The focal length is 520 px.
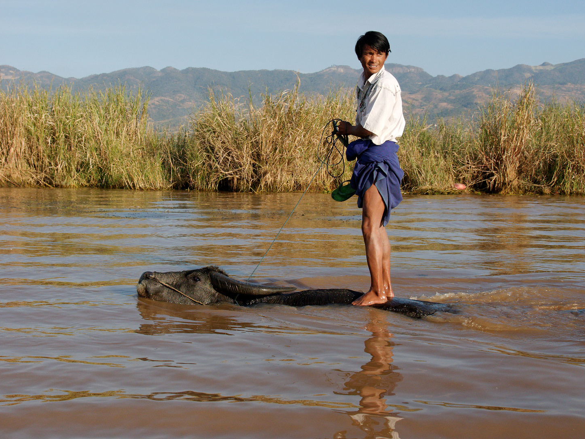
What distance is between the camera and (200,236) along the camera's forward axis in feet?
21.3

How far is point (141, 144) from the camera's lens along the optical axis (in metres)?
14.1

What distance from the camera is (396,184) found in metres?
3.70

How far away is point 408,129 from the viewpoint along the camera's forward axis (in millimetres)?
14878

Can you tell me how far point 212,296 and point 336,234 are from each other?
3508 millimetres

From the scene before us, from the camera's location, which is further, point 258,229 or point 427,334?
point 258,229

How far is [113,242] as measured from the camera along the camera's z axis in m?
5.98

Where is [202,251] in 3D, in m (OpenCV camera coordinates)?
(-0.96, 0.34, 5.54)

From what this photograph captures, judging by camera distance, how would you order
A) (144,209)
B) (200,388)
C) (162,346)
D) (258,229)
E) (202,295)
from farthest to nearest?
(144,209), (258,229), (202,295), (162,346), (200,388)

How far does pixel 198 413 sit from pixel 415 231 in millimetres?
5810

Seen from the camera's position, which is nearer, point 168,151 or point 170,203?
point 170,203

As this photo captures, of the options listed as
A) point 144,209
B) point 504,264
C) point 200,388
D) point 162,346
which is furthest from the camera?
point 144,209

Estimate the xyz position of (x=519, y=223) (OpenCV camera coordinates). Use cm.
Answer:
(350, 6, 802)

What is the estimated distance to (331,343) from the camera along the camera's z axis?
2664 millimetres

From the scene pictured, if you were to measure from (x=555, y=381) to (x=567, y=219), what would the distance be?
23.6 feet

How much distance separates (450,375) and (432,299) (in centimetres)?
175

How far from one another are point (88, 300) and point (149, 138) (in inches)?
463

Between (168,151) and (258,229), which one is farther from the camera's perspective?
(168,151)

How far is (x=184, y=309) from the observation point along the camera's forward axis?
3487mm

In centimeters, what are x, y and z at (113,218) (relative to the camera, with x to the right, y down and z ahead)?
(-278, -2, 808)

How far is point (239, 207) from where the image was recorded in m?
9.86

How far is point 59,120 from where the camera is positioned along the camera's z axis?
1353 centimetres

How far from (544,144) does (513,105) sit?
51.2 inches
